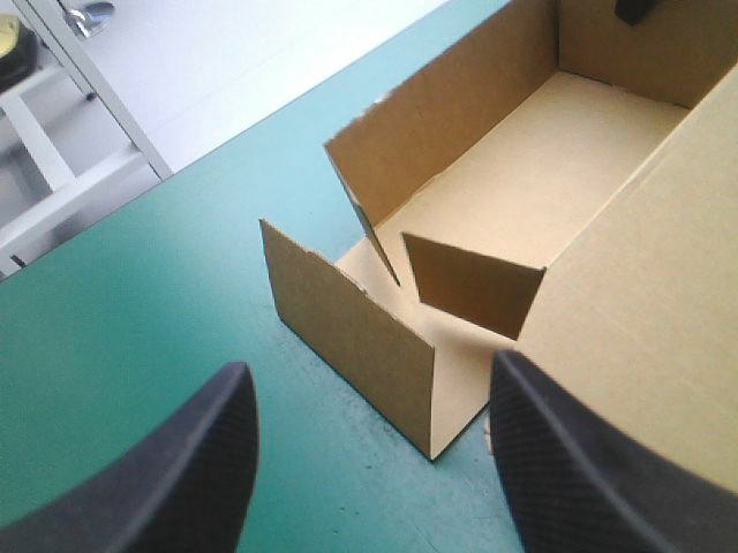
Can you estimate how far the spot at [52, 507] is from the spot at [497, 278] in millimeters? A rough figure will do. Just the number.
289

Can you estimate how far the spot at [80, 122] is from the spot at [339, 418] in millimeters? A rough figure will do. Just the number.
2574

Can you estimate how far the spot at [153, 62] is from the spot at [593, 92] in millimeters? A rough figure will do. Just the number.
2672

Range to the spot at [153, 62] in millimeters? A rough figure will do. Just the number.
2791

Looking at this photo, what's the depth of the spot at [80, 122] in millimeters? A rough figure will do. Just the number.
2553

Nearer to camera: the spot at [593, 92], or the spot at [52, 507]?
spot at [52, 507]

